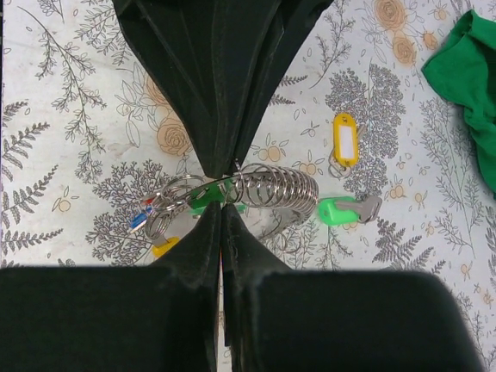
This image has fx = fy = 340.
Q: Seen from the wrist camera, is moving the green-tagged key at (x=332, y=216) toward the green cloth at (x=460, y=72) a move to the right or to the left?
A: right
Q: If the robot picked up the green cloth at (x=460, y=72), would it need to carry it left or right to reach the yellow tag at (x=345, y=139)?
A: left
Q: To get the green cloth at (x=460, y=72) onto the yellow tag, is the required image direction down or up?
A: down
